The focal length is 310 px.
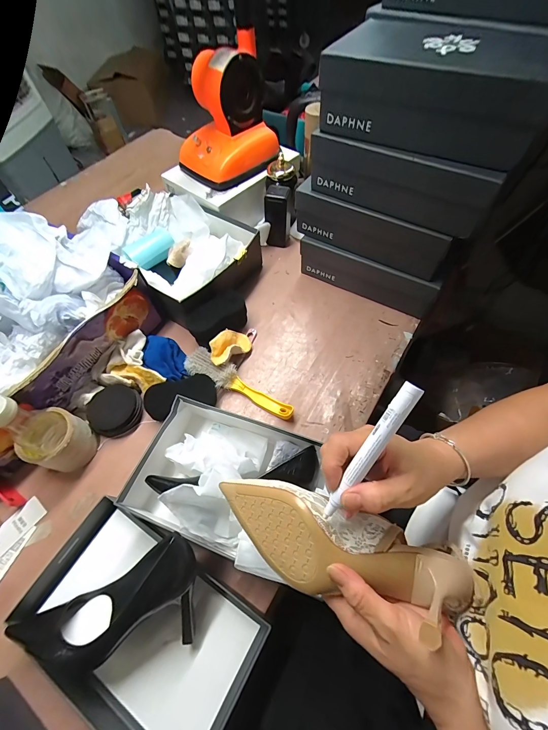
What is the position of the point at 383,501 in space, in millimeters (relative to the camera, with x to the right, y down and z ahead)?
(85, 106, 238)

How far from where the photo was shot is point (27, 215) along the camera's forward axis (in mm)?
513

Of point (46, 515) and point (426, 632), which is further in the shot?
point (46, 515)

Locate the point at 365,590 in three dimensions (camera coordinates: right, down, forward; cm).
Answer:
(7.2, 17.7, 24.0)

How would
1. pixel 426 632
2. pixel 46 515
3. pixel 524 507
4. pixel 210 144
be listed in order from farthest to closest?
pixel 210 144 → pixel 46 515 → pixel 524 507 → pixel 426 632

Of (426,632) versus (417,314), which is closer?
(426,632)

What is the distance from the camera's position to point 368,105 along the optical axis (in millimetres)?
460

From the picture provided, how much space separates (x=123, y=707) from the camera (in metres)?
0.377

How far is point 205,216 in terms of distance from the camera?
28.19 inches

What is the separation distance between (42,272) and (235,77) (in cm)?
54.0

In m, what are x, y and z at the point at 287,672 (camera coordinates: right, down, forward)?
(0.017, 0.385, 0.381)

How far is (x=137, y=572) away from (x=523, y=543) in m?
0.432

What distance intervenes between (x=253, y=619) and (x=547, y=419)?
1.421 ft

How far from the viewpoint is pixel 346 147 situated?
48.6cm

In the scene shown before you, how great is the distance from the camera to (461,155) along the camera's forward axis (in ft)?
1.368

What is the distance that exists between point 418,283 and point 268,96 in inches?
27.34

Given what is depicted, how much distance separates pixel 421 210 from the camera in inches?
19.21

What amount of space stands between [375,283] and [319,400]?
27.6 centimetres

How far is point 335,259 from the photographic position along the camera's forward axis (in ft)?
2.111

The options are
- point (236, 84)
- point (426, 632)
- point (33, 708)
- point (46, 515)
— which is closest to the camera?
point (426, 632)

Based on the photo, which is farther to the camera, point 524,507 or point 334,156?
point 334,156

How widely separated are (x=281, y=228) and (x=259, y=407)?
17.00 inches

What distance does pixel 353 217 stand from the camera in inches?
21.76
